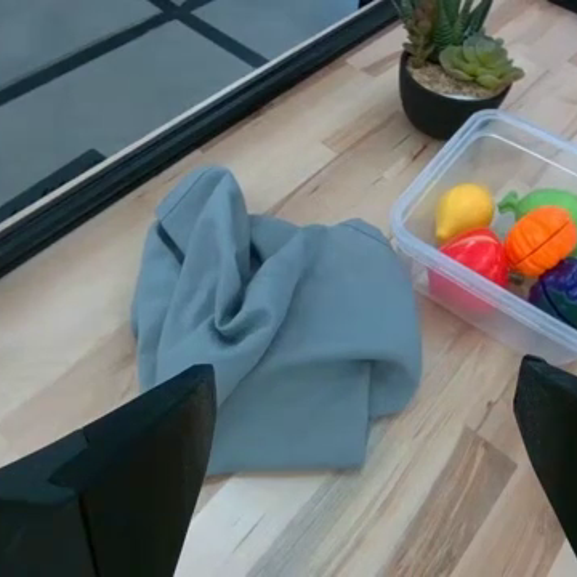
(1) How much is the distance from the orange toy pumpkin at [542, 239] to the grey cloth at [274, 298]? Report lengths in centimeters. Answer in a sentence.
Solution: As the crow flies, the orange toy pumpkin at [542, 239] to the grey cloth at [274, 298] is 19.4 cm.
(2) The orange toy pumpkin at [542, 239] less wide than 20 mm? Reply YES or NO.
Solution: NO
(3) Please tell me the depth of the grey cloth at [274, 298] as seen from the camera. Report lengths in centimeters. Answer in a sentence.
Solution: The range from the camera to the grey cloth at [274, 298] is 30.3 cm.
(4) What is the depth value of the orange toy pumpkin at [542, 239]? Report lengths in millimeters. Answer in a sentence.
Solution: The z-distance from the camera to the orange toy pumpkin at [542, 239] is 359 mm.
